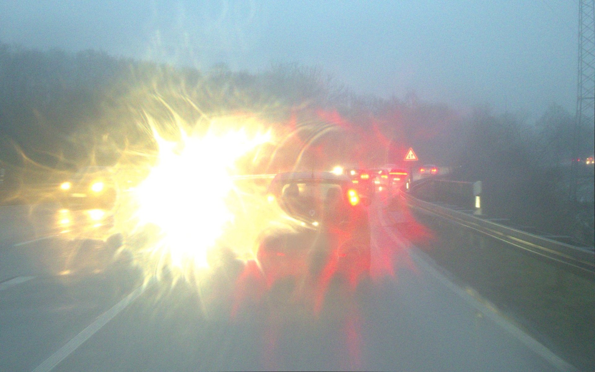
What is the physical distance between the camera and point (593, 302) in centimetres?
1150

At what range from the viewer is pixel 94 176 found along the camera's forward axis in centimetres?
3823

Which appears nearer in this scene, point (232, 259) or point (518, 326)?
point (518, 326)

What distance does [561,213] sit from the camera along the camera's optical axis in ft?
128

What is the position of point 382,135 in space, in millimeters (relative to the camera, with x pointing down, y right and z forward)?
(-2655, 4943, 60565)

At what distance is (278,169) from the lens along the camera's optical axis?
13702 millimetres

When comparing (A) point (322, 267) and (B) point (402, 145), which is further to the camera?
(B) point (402, 145)

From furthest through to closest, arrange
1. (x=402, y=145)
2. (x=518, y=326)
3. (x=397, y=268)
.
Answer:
(x=402, y=145) → (x=397, y=268) → (x=518, y=326)

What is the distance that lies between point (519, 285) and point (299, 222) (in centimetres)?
289

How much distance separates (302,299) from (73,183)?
85.2 feet

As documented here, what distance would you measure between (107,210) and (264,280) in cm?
2563

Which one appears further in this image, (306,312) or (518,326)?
(306,312)

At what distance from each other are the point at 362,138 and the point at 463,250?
4299cm

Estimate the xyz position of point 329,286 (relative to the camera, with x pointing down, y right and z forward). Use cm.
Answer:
(133, 44, 1364)

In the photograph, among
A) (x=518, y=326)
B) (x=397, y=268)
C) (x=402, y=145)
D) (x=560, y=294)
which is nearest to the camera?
(x=518, y=326)

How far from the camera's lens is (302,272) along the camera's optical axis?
13612 millimetres

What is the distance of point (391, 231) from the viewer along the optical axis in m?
13.8

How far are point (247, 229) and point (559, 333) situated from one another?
16.9 ft

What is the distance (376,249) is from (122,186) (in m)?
25.9

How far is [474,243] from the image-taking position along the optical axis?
56.8 feet

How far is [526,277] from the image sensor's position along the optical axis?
14.3 meters

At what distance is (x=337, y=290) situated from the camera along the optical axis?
13.6 meters

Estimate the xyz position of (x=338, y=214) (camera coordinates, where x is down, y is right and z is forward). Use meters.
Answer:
(0.42, 0.55, 13.68)
